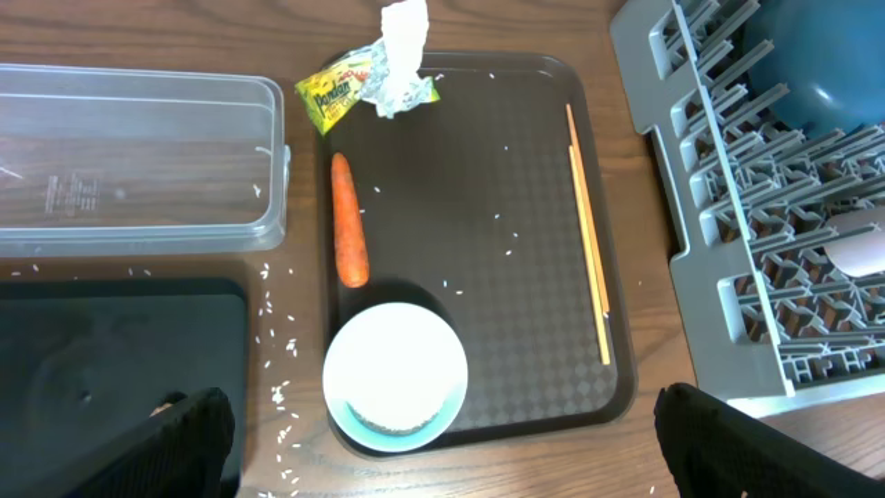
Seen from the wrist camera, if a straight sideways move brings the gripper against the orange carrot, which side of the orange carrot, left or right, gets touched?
Right
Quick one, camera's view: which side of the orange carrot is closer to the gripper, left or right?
Right
